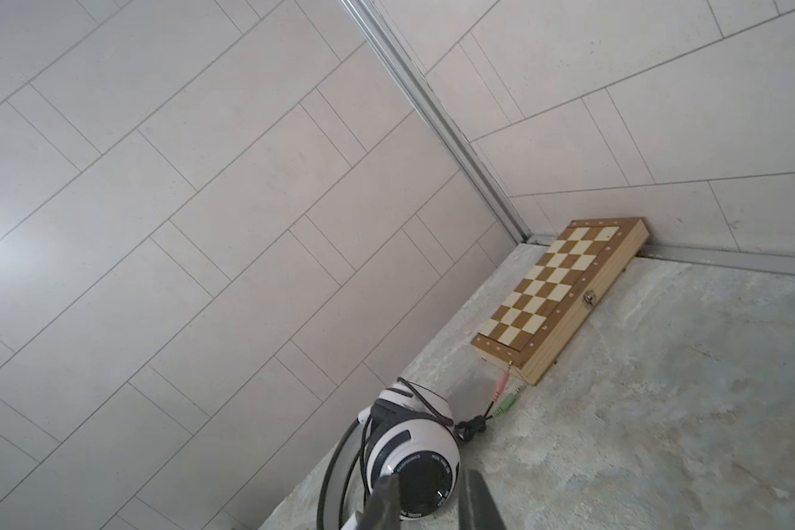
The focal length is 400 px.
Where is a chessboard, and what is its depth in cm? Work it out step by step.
Position in the image: (522, 338)
Edges: (500, 365), (621, 218)
Size in the image = √((621 − 500)² + (365 − 218)²) = 190 px
Physical size ≈ 24.2 cm
Depth = focal length × physical size / size in the image = 400 × 24.2 / 190 = 50.9 cm
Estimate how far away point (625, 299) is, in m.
0.464
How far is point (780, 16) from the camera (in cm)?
27.3
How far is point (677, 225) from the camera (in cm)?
47.6
